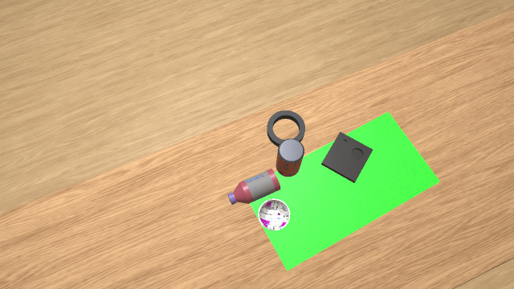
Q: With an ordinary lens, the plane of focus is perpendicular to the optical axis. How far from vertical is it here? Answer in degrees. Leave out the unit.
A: 68
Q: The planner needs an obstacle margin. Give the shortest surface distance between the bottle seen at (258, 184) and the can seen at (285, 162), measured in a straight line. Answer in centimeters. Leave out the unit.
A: 2
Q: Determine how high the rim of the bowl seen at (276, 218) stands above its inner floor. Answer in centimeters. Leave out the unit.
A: 3
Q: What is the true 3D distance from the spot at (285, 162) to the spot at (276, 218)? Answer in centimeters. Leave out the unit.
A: 16
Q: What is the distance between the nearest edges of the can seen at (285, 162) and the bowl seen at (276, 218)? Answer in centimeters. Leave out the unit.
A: 7
